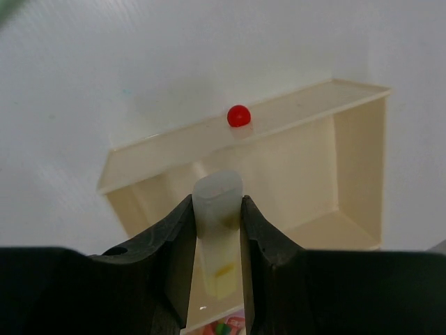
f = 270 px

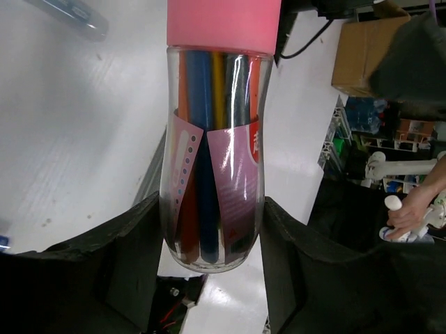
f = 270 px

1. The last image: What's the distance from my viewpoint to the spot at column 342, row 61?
Looks like 75.8 cm.
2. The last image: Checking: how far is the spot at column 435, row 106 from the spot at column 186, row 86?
Estimated: 17.1 cm.
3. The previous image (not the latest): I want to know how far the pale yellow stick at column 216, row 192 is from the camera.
Roughly 12.4 cm.
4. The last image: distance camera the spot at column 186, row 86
Approximately 10.1 cm.
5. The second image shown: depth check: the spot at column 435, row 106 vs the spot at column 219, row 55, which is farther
The spot at column 435, row 106 is the more distant one.
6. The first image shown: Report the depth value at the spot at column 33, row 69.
That's 19.7 cm.
